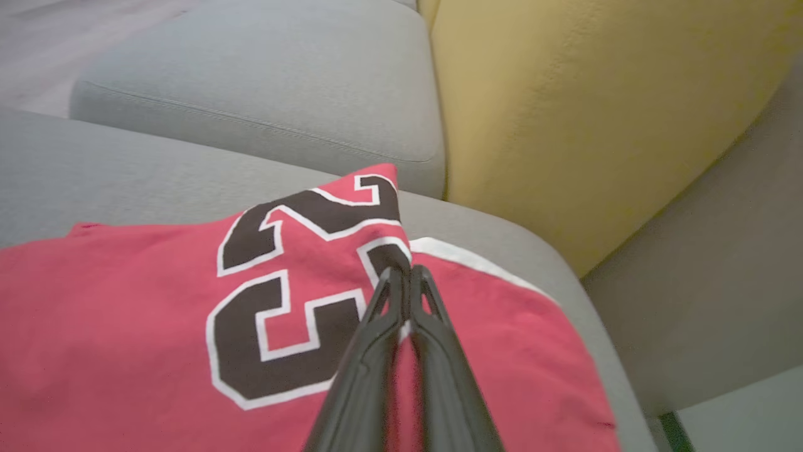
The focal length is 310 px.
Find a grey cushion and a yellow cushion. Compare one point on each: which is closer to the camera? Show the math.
Grey cushion: pixel (285, 80), depth ≈ 46.5 cm
Yellow cushion: pixel (603, 91), depth ≈ 32.9 cm
Comparison: 32.9 < 46.5
Closer: yellow cushion
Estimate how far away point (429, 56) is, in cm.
82.6
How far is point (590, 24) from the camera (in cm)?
30.4
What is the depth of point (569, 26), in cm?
31.8
